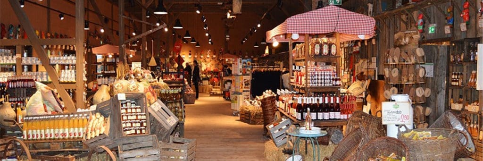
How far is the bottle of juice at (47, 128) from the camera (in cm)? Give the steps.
Opposite edges: (49, 120), (48, 138)
True size ≈ 20.9 cm
Apparent size = √((49 − 48)² + (138 − 120)²) = 18 px
Focal length ≈ 480 px
Depth = focal length × true size / apparent size = 480 × 20.9 / 18 = 557.3 cm
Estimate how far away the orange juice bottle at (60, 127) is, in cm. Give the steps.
Opposite edges: (61, 118), (61, 138)
True size ≈ 21.5 cm
Apparent size = 138 − 118 = 20 px
Depth = focal length × true size / apparent size = 480 × 21.5 / 20 = 516.0 cm
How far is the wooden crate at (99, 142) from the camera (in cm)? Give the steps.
Opposite edges: (84, 144), (119, 138)
True size ≈ 39.4 cm
Apparent size = √((119 − 84)² + (144 − 138)²) = 36 px
Depth = focal length × true size / apparent size = 480 × 39.4 / 36 = 525.3 cm
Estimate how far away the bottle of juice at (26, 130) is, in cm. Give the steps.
Opposite edges: (26, 120), (26, 139)
True size ≈ 21.2 cm
Apparent size = 139 − 120 = 19 px
Depth = focal length × true size / apparent size = 480 × 21.2 / 19 = 535.6 cm
